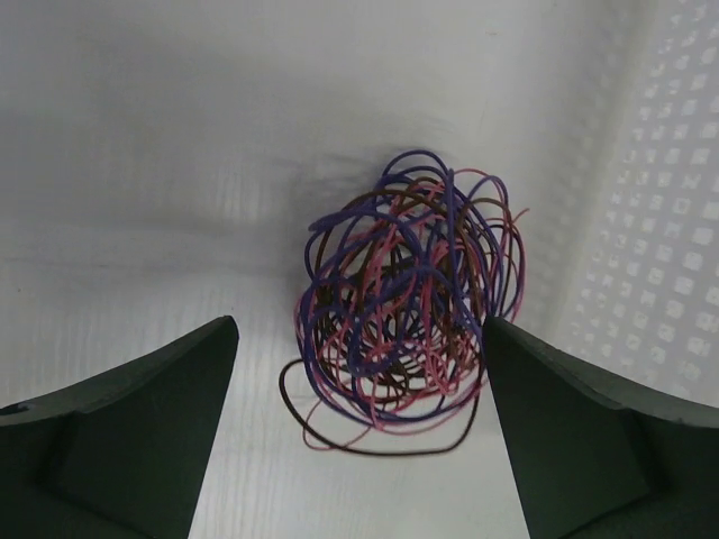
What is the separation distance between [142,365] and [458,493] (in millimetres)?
229

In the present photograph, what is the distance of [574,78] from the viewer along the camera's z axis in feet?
0.693

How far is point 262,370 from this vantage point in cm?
19.1

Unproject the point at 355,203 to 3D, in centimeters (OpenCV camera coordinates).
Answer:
(0.3, -3.3, 18.4)

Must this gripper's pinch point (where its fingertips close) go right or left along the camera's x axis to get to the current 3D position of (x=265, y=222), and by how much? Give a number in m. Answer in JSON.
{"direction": "left", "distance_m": 0.032}

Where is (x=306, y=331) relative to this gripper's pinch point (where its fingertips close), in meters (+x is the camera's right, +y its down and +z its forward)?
(-0.016, 0.003, 0.028)

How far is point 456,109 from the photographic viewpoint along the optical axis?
191mm

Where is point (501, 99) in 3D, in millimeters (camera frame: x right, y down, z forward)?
(72, -86, 198)

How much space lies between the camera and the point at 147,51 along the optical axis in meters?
0.142

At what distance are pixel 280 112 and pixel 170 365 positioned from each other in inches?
4.20

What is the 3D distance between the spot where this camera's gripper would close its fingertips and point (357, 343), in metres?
0.017

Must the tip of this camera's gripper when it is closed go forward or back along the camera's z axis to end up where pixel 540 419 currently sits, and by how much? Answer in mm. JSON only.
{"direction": "back", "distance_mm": 52}

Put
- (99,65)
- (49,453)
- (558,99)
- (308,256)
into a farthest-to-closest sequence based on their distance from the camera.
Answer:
(558,99) → (308,256) → (99,65) → (49,453)

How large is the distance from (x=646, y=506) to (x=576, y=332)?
0.683 feet

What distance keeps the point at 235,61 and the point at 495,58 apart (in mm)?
117

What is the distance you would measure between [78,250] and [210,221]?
4.6 centimetres

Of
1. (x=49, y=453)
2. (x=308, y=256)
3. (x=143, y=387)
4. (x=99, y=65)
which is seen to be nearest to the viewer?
(x=49, y=453)

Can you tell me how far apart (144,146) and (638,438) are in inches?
6.32

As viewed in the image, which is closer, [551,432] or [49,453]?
[49,453]

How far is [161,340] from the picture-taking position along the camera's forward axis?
172mm

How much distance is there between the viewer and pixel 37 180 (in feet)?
0.464

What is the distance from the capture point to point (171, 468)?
99 mm

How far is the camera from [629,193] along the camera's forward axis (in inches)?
8.87

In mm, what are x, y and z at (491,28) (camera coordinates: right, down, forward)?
(64, -113, 186)

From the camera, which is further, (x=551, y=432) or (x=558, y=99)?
(x=558, y=99)

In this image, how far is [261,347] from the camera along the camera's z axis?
0.188 m

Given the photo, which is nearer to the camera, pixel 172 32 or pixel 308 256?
pixel 172 32
